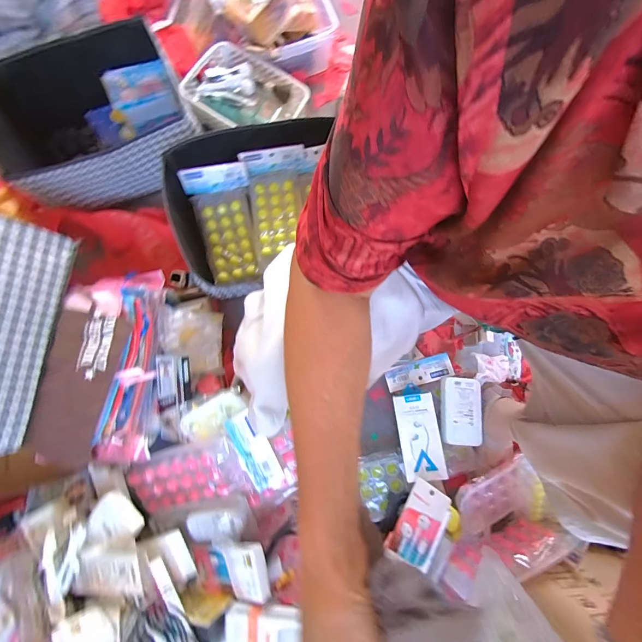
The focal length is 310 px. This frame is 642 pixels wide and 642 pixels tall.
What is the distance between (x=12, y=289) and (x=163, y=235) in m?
0.314

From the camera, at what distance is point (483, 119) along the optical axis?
0.105 meters

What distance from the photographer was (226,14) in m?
0.798

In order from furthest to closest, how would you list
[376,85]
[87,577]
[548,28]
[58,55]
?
[58,55]
[87,577]
[376,85]
[548,28]

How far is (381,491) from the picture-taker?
2.187 ft

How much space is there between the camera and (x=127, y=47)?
0.751 m

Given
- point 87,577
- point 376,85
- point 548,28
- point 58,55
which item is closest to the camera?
point 548,28

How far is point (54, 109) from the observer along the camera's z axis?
795mm

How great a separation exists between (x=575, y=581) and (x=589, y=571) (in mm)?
41

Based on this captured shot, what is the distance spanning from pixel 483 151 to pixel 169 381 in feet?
2.002

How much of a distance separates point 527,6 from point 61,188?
894 millimetres

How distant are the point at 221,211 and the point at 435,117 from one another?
2.296 ft

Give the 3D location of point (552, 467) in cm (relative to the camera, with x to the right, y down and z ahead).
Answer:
(25.2, 15.9, 34.0)

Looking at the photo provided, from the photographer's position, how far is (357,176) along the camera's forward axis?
0.524 feet

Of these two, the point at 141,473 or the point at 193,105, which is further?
the point at 193,105

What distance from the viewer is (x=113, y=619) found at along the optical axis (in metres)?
0.529

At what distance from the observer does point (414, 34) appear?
105mm

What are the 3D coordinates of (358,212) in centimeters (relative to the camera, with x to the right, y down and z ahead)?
(2.1, -6.1, 17.6)

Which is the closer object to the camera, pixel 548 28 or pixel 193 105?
pixel 548 28

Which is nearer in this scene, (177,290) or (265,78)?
(177,290)

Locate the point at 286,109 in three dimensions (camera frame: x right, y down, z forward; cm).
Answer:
(-8.6, -52.2, 77.2)

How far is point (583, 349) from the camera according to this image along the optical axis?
0.743 feet

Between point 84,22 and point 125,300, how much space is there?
2.823 feet
